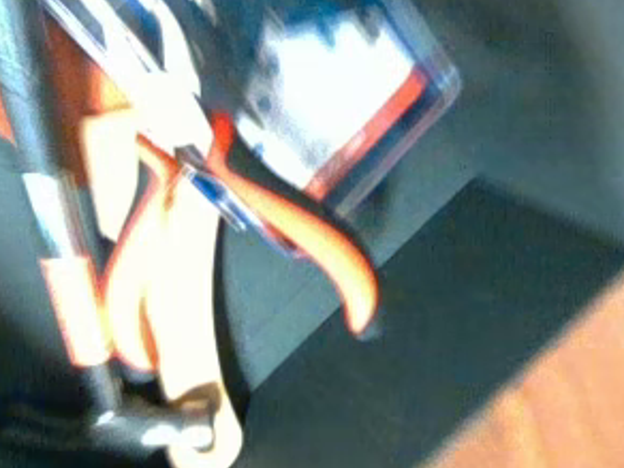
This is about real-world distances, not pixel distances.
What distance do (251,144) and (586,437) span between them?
272 millimetres

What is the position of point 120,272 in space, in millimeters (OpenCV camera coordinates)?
(-51, 10, 181)

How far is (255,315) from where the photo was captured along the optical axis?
0.238 m

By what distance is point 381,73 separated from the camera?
0.199m

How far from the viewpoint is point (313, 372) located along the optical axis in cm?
23.8

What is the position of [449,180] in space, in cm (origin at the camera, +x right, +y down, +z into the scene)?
(4.8, -1.9, 25.5)

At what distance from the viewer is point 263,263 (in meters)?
0.232

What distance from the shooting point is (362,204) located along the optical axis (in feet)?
0.793

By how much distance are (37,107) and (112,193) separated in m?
0.036

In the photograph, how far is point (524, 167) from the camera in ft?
0.738

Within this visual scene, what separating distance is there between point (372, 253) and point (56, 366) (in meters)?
0.115

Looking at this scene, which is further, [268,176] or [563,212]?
[563,212]

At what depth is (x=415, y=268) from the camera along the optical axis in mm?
245

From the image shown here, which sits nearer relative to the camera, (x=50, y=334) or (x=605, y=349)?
(x=50, y=334)

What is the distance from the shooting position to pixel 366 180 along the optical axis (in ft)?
0.667

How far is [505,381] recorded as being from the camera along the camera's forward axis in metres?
0.196

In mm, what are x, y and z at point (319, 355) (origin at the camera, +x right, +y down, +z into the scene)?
(2, 43, 242)

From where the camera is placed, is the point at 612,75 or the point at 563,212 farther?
the point at 563,212

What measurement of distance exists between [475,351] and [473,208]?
61 millimetres

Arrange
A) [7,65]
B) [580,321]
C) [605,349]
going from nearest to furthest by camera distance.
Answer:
[7,65], [580,321], [605,349]

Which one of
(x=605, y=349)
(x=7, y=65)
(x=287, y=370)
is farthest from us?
(x=605, y=349)

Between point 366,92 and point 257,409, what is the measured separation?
11.5cm

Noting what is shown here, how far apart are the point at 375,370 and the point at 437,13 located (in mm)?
108
